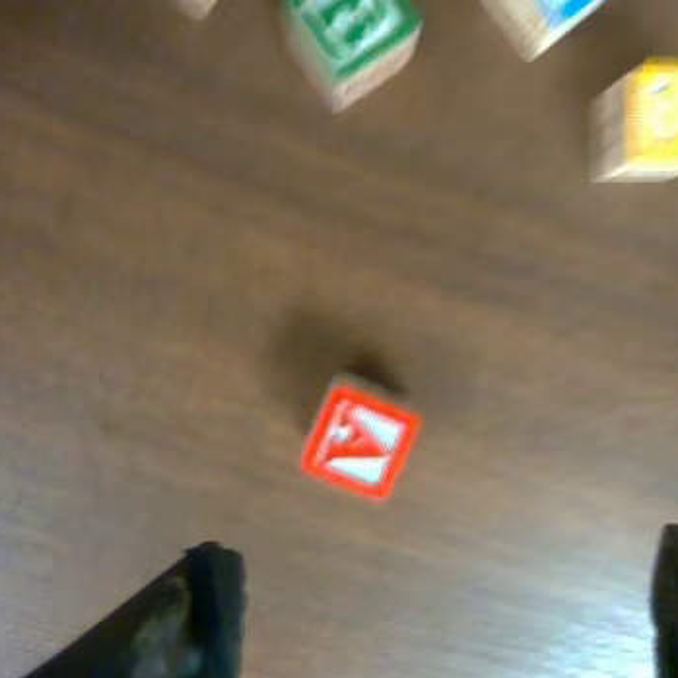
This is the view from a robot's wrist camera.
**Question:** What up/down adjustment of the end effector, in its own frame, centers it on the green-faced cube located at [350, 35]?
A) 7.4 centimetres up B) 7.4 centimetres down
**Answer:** A) 7.4 centimetres up

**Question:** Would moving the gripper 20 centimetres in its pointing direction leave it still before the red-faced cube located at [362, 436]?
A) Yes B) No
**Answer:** B) No

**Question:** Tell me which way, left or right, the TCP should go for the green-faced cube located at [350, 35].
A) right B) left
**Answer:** B) left

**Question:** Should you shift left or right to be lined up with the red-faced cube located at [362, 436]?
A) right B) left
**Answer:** B) left

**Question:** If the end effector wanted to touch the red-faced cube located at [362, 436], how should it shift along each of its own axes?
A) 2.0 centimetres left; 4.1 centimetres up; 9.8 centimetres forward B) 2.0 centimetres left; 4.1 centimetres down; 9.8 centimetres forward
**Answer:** B) 2.0 centimetres left; 4.1 centimetres down; 9.8 centimetres forward

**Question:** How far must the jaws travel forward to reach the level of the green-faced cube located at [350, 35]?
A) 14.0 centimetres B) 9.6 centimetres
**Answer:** A) 14.0 centimetres

